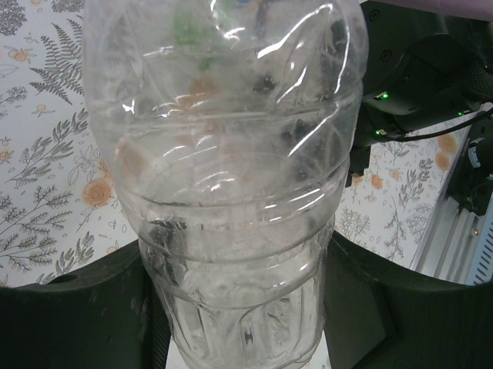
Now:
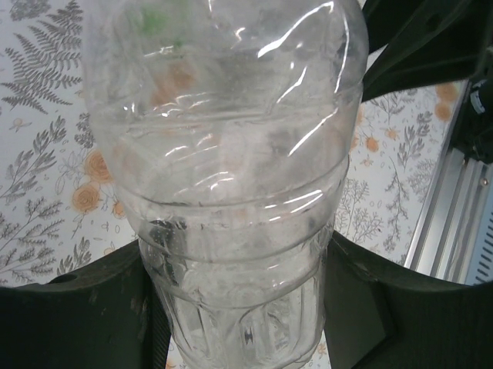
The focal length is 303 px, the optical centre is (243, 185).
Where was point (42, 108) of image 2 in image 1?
[68, 98]
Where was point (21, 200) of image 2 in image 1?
[32, 185]
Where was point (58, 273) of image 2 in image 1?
[57, 265]
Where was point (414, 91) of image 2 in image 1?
[418, 139]
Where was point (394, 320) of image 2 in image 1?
on the gripper
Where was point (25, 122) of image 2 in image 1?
[48, 109]
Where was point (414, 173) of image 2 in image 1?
[413, 215]
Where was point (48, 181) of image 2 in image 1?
[62, 170]
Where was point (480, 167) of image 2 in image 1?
[472, 218]
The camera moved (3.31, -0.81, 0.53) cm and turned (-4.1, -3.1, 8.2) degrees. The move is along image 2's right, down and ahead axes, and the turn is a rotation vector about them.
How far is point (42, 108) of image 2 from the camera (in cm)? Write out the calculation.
Match in image 1: (68, 98)
Lens distortion: small
Without the rotation = (68, 98) rotated by (4.1, 3.1, -8.2) degrees = (74, 102)
Shift in x = 74 − 42 = 32 px
Pixels from centre = 74 − 243 = -169 px
Depth = (focal length × move right − pixels from centre × move ahead) ÷ shift = (303 × 3.31 − (-169) × 0.53) ÷ 32 = (1002.93 − (-89.57)) ÷ 32 = 1092.5 ÷ 32 = 34.1 cm
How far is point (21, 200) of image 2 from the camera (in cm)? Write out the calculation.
Match in image 1: (32, 185)
Lens distortion: small
Without the rotation = (32, 185) rotated by (4.1, 3.1, -8.2) degrees = (56, 192)
Shift in x = 56 − 21 = 35 px
Pixels from centre = 56 − 243 = -187 px
Depth = (focal length × move right − pixels from centre × move ahead) ÷ shift = (303 × 3.31 − (-187) × 0.53) ÷ 35 = (1002.93 − (-99.11)) ÷ 35 = 1102.04 ÷ 35 = 31.5 cm
